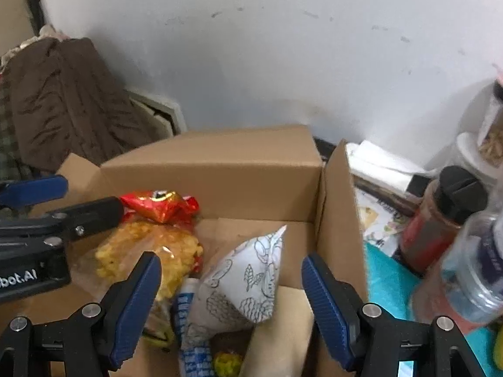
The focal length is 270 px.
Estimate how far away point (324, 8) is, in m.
0.285
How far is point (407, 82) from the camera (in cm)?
26.3
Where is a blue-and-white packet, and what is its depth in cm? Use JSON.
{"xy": [199, 370], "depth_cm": 17.1}
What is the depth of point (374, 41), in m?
0.265
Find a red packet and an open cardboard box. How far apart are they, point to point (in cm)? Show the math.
Red packet: pixel (158, 204), depth: about 23.8 cm
Open cardboard box: pixel (211, 166), depth: about 24.7 cm
Difference in the image plane: about 5.9 cm
Depth difference = 24.7 - 23.8 = 0.9 cm
Distance = sqrt(difference in the image plane^2 + depth difference^2) = sqrt(5.9^2 + 0.9^2) = 6.0 cm
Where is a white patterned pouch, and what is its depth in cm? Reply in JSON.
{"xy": [241, 287], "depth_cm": 16.2}
